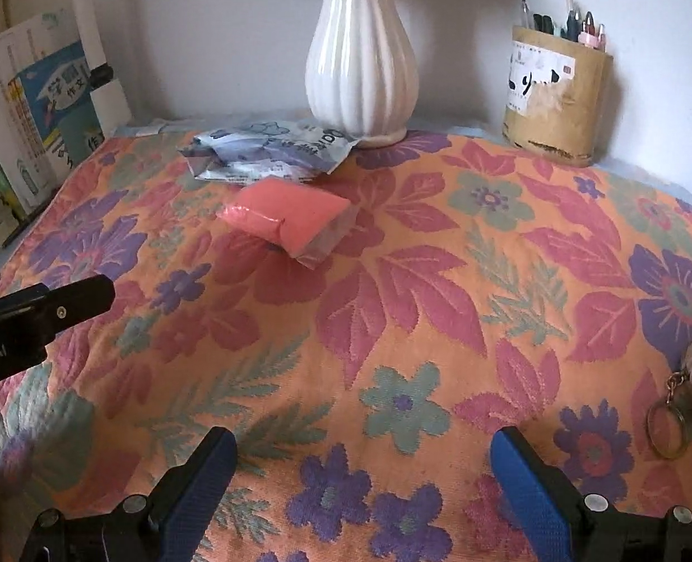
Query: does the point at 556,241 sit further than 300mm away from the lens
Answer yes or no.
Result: No
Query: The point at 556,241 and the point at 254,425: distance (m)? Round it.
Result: approx 0.19m
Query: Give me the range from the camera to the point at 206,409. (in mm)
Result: Estimated at 123mm.
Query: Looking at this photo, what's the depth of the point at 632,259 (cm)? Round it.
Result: Close to 17cm.
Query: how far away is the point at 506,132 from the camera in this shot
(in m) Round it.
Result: Around 0.29m.
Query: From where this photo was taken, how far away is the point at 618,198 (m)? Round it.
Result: Maybe 0.22m.
